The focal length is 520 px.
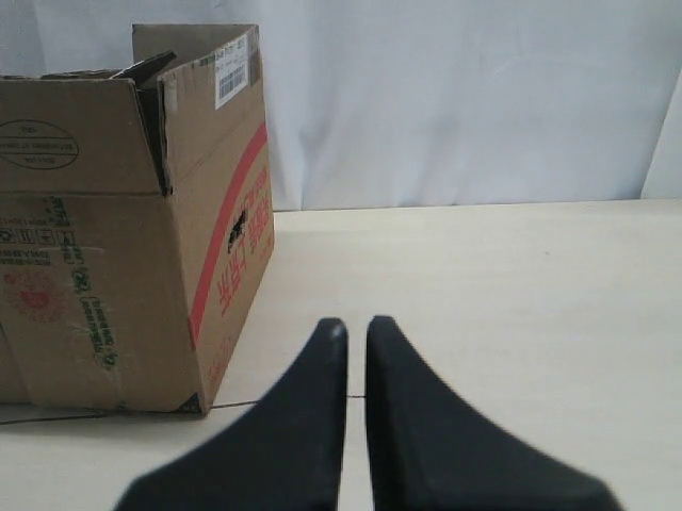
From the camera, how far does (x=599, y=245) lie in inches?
23.26

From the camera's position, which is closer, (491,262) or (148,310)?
(148,310)

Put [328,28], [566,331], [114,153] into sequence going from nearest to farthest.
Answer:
[114,153] < [566,331] < [328,28]

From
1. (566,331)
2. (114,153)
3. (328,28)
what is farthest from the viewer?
(328,28)

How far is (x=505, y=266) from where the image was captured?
21.95 inches

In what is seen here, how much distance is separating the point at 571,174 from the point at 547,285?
220 mm

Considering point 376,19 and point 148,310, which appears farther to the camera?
point 376,19

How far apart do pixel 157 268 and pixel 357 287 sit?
0.806 feet

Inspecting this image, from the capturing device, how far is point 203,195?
1.164 feet

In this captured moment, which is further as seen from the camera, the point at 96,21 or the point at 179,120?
the point at 96,21

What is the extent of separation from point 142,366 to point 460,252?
1.169ft

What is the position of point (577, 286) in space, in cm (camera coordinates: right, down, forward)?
(23.2, 5.1, 51.8)

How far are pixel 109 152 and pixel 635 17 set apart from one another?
0.573 meters

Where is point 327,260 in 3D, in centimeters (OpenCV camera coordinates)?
(-1.3, 2.9, 58.3)

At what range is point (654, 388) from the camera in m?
0.397

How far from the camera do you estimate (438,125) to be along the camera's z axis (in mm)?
644

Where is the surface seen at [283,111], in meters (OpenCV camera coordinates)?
(-0.067, -0.149, 0.635)

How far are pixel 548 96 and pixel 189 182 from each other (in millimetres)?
473

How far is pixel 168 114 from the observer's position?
28.7 cm

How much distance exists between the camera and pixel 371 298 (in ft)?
1.682

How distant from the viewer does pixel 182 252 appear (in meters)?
0.325

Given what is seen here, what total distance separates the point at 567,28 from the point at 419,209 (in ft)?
0.872

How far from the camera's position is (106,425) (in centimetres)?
38.5
